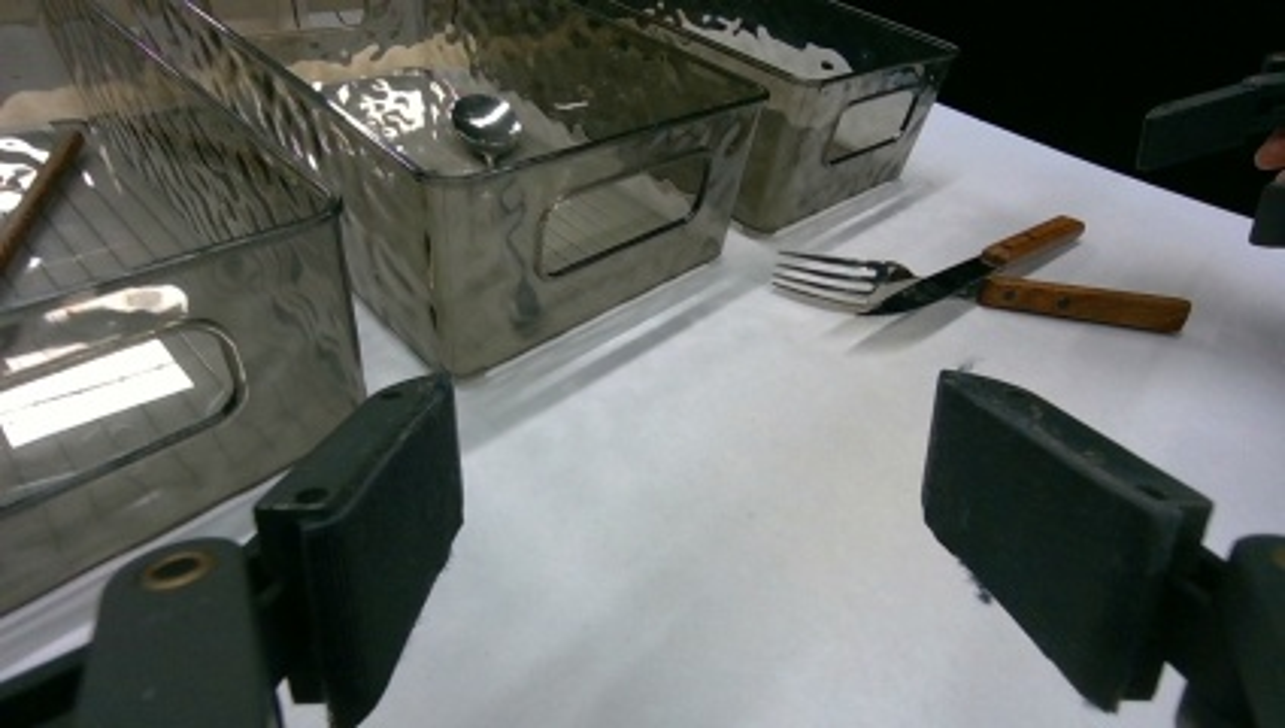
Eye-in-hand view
Could you estimate how far the spoon at (x=483, y=116) is from the camera in millimetres?
340 mm.

Can you estimate how wide the spoon at (x=483, y=116) actually is in millimetres?
40 mm.

